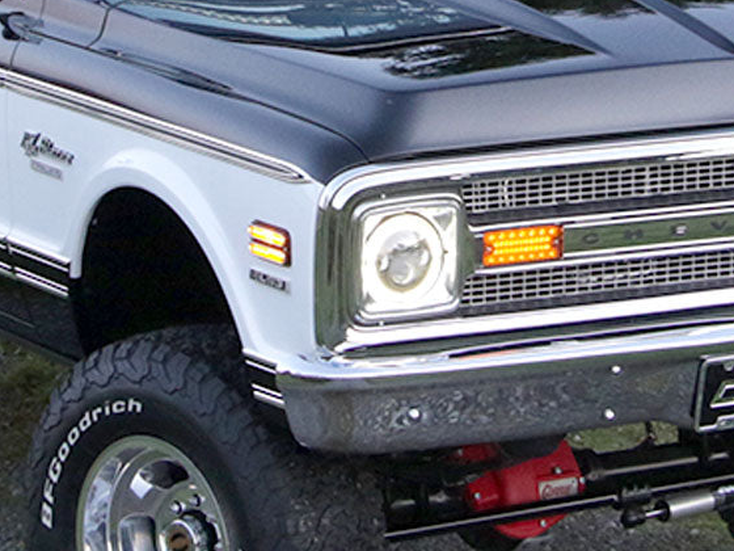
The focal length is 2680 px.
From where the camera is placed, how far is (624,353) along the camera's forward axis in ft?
15.8

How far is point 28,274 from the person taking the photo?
5.66 metres

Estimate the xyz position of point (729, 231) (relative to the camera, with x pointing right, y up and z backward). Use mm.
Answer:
(674, 82, -4973)

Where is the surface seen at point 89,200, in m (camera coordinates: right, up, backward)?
(-0.55, 0.15, -5.34)

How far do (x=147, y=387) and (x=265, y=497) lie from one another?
36cm

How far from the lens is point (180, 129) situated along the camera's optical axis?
5016 mm

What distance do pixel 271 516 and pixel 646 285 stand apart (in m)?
0.81

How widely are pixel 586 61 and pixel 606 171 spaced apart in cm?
22

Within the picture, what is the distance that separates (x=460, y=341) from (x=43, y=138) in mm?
1158

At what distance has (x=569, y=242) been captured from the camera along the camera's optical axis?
15.9 ft

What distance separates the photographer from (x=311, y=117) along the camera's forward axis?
4.75 meters

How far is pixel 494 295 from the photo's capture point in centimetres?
483

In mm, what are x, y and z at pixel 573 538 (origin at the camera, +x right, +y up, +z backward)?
(490, -623, -6366)

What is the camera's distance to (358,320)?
469cm

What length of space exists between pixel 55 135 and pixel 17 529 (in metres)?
1.39

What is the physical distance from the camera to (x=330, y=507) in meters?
4.92

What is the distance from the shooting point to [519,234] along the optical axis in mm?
4795

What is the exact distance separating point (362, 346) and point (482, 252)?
0.94 ft
